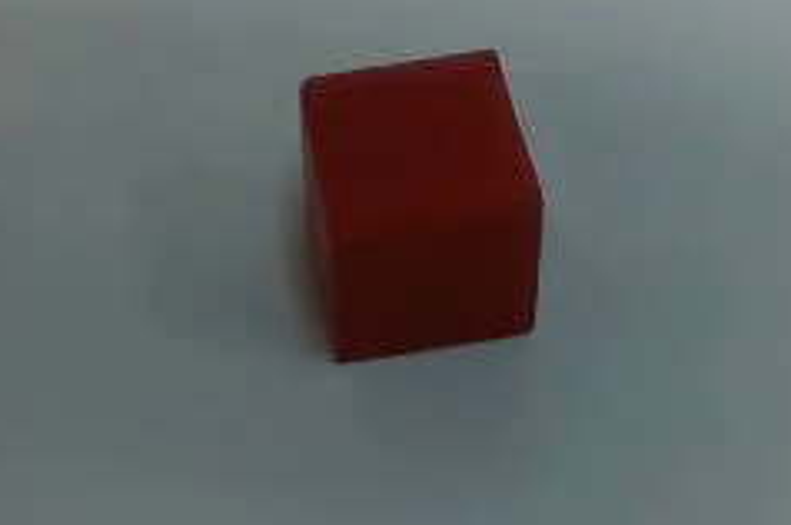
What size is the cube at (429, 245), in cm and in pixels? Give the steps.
Physical size ≈ 6.9 cm
Opposite edges: (404, 63), (444, 346)
Size in the image = sqrt((444 - 404)^2 + (346 - 63)^2) = 286 px
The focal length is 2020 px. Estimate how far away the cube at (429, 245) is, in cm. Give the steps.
Distance from the camera = focal length * physical size / size in the image = 2020 * 6.9 / 286 = 48.7 cm
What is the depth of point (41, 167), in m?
0.540
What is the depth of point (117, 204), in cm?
53.0
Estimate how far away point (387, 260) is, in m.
0.467
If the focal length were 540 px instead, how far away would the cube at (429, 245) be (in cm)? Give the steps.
Distance from the camera = focal length * physical size / size in the image = 540 * 6.9 / 286 = 13.0 cm
